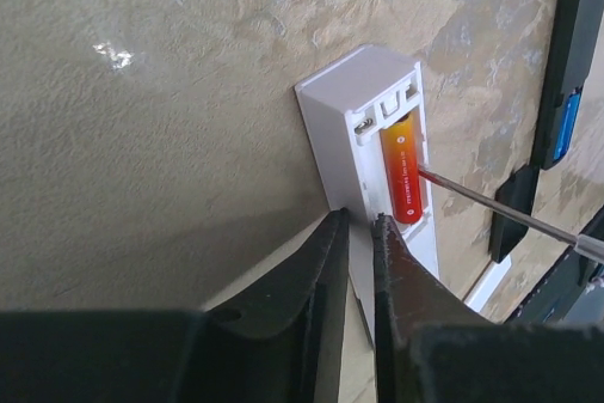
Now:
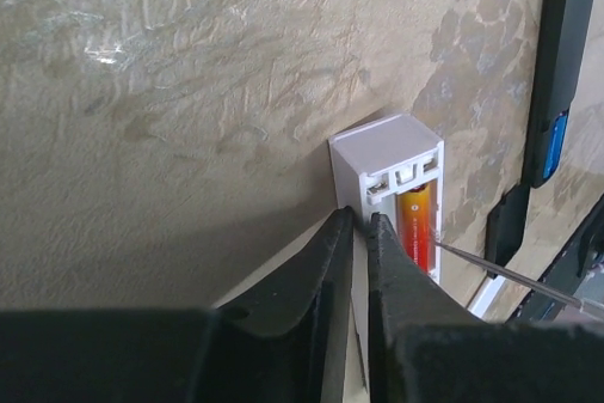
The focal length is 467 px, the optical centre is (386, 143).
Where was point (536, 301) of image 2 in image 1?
[537, 303]
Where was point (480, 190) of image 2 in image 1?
[490, 160]
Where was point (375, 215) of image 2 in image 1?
moved
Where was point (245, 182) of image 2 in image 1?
[259, 78]
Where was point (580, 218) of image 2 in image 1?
[583, 222]
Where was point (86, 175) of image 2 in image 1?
[96, 19]
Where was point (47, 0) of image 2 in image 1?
out of view
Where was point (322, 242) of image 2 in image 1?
on the gripper
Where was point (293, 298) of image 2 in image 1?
on the gripper
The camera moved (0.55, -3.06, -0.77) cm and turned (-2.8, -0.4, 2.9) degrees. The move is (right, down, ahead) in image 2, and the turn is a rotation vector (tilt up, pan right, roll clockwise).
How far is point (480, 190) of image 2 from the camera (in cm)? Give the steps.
In image 1: (490, 160)
Lens distortion: small
With the camera's turn undone = (490, 160) rotated by (2.8, 0.4, -2.9) degrees = (494, 132)
Parallax in y = 132 − 190 = -58 px
Pixels from centre = 132 − 143 = -11 px
Depth = (focal length × move down − pixels from centre × move ahead) / parallax = (467 × (-3.06) − (-11) × (-0.77)) / (-58) = (-1429.02 − 8.47) / (-58) = -1437.49 / (-58) = 24.8 cm
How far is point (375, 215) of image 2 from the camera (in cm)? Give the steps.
In image 1: it moved, so can't triangulate
Depth ≈ 13.6 cm
